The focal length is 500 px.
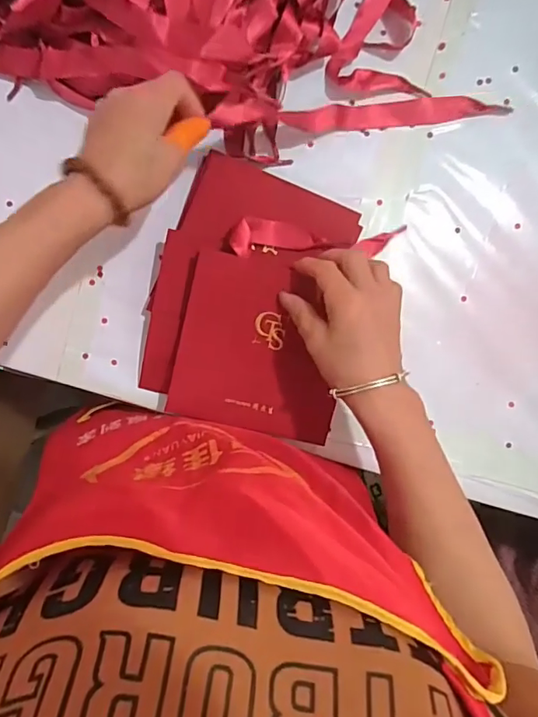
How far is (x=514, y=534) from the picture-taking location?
0.68 metres

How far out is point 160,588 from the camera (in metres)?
0.17

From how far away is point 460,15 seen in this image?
444 millimetres

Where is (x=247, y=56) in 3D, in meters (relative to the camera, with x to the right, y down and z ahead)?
(-0.016, -0.227, 0.375)

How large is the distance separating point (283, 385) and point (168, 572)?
0.25 m

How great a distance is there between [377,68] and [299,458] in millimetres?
343

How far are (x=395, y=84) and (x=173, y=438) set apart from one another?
14.04 inches

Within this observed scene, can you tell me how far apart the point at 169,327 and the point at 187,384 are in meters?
0.05

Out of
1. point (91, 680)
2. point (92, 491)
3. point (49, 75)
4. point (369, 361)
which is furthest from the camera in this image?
point (49, 75)

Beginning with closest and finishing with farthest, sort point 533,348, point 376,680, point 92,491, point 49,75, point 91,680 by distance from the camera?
point 91,680 < point 376,680 < point 92,491 < point 49,75 < point 533,348

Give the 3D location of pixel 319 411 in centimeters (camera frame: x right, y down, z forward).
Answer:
(4.2, 4.5, 42.3)

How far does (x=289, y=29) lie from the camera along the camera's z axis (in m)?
0.39

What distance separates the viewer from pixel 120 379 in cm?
44.0

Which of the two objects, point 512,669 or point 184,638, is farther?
point 512,669

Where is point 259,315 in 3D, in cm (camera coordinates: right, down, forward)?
(-0.8, -3.5, 40.8)

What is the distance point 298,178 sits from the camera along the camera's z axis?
43.8cm

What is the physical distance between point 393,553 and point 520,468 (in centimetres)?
24.0

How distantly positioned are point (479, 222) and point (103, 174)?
32.6cm

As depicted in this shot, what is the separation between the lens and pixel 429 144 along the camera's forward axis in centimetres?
44.4

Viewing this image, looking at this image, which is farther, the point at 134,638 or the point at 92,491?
the point at 92,491

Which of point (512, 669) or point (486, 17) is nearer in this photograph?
point (512, 669)

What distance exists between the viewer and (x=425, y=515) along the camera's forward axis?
1.055 ft

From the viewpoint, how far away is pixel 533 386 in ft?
1.51
